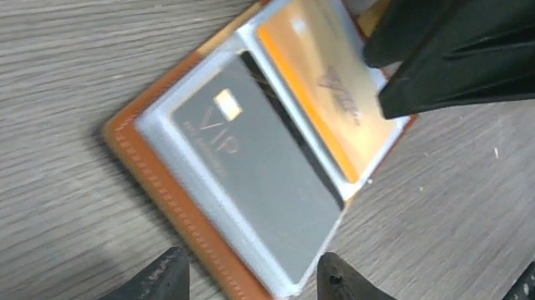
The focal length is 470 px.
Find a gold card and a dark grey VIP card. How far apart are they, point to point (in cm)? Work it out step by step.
Gold card: at (315, 55), depth ≈ 21.7 cm
Dark grey VIP card: at (231, 120), depth ≈ 18.0 cm
Difference in the image plane ≈ 5.1 cm
Depth difference = 21.7 - 18.0 = 3.7 cm
Distance = √(difference in the image plane² + depth difference²) = √(5.1² + 3.7²) = 6.3 cm
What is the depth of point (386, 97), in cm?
20.2
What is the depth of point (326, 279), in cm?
12.1
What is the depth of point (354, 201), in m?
0.245
